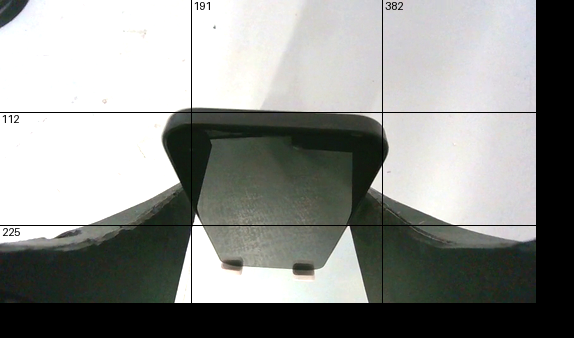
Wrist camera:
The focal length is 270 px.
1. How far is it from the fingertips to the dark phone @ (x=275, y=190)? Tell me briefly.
Close to 4.6cm.
